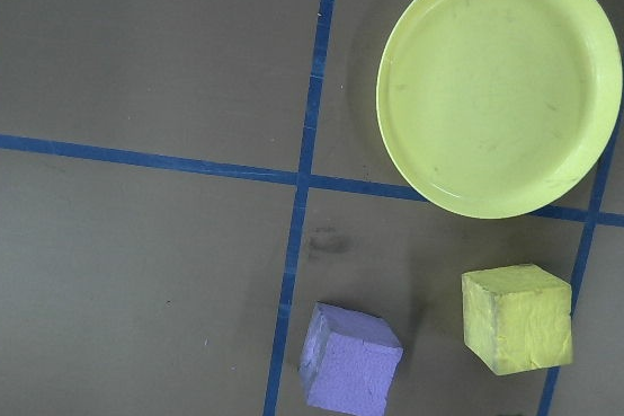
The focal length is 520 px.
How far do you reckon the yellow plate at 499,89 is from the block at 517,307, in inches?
About 6.4 inches
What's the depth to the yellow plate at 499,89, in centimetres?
About 39.4 centimetres
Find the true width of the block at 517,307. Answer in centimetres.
About 7.6 centimetres
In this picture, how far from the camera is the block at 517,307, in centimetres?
About 36.9 centimetres
